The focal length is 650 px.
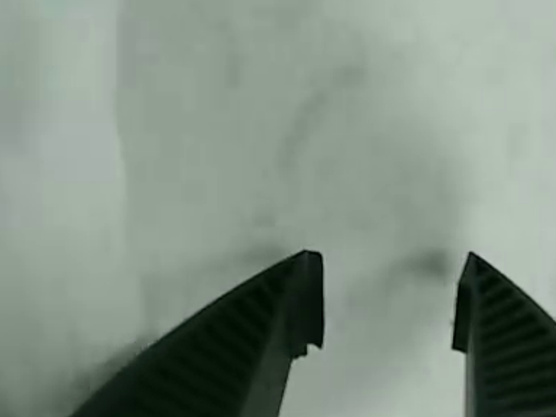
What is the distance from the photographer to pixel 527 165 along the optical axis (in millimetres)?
123

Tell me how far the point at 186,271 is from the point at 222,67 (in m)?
0.04

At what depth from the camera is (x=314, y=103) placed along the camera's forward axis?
12.7 cm

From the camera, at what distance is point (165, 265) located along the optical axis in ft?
0.45

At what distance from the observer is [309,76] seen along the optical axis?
12.6cm

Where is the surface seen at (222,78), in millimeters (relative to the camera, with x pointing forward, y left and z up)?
(128, 11, 25)

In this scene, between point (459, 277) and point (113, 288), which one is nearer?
point (459, 277)

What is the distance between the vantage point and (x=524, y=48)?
119mm

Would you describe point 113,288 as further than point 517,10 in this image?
Yes

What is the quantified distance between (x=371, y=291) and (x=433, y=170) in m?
0.03

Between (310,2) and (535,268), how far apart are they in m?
0.07

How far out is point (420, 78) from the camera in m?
0.12

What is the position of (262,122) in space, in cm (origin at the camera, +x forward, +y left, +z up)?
(12.9, 0.3, 1.7)

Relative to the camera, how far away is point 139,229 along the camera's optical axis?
137mm

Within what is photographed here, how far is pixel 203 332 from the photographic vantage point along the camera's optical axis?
4.27 inches

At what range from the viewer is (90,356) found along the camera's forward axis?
0.14m

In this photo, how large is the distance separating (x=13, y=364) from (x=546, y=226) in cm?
11.4

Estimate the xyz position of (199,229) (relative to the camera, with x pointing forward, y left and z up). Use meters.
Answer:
(0.135, 0.016, -0.004)

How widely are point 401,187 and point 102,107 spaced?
6.1 cm
